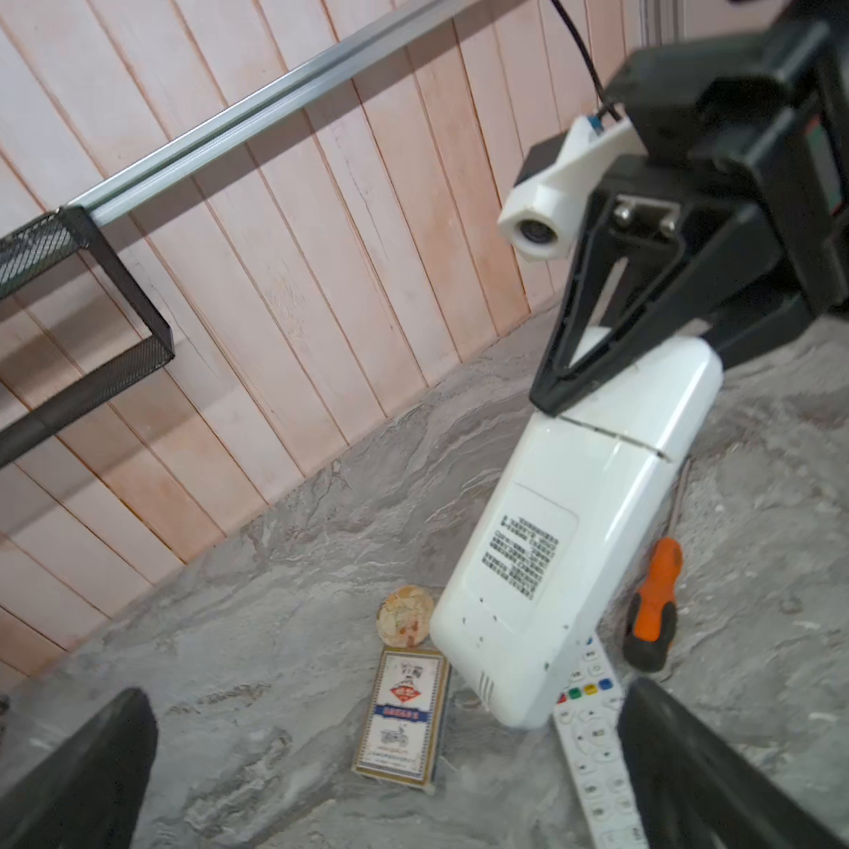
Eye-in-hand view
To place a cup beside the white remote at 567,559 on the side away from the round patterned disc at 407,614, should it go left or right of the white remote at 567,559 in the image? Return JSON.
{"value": "right"}
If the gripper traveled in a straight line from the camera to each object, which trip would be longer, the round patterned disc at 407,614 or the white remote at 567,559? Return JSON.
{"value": "the round patterned disc"}
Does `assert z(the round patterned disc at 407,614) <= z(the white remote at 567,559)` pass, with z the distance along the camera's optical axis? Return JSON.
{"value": "no"}
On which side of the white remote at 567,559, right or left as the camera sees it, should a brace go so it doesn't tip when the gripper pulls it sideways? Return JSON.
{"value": "left"}
